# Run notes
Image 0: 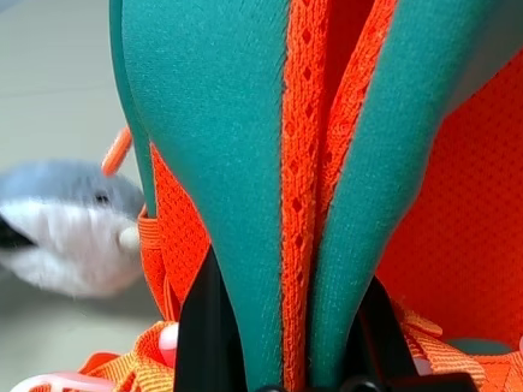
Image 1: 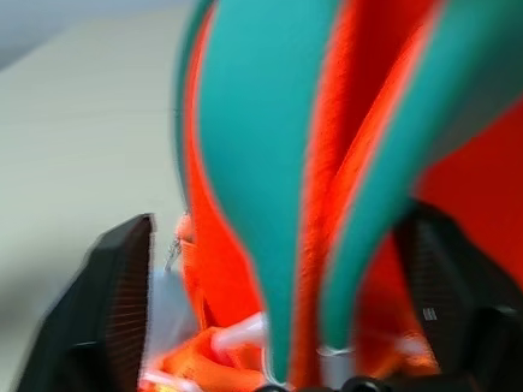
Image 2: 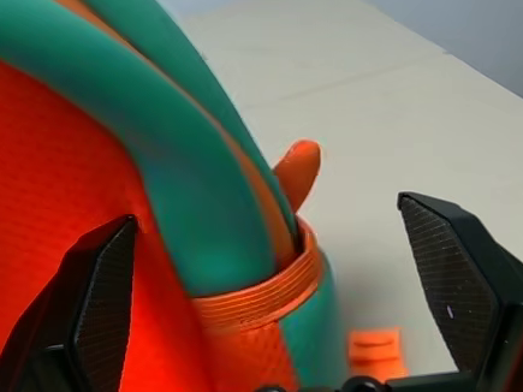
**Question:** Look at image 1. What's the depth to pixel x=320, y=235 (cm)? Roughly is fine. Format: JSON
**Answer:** {"value_cm": 11}

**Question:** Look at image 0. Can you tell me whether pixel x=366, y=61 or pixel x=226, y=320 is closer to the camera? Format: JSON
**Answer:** {"value": "pixel x=366, y=61"}

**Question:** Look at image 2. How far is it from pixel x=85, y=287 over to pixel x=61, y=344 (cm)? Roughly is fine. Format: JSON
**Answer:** {"value_cm": 2}

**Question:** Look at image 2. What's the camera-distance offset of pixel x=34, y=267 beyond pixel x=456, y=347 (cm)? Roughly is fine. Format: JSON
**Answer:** {"value_cm": 5}

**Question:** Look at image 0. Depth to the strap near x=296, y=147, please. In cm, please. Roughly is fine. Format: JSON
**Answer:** {"value_cm": 6}

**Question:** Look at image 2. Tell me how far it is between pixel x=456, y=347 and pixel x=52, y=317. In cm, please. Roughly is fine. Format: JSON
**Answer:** {"value_cm": 8}

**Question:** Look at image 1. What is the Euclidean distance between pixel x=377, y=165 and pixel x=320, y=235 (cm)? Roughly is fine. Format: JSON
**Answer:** {"value_cm": 2}

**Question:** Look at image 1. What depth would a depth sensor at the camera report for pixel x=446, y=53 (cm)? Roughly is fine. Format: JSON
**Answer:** {"value_cm": 9}

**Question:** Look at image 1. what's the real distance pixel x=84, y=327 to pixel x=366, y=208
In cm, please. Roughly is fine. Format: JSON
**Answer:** {"value_cm": 6}

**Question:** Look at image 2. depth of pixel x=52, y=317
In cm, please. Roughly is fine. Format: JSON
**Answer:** {"value_cm": 9}

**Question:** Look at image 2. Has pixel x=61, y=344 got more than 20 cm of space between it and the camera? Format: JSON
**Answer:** {"value": false}

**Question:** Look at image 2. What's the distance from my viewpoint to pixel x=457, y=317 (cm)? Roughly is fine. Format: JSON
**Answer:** {"value_cm": 10}

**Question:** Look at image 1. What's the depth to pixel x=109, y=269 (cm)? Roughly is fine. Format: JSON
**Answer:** {"value_cm": 10}

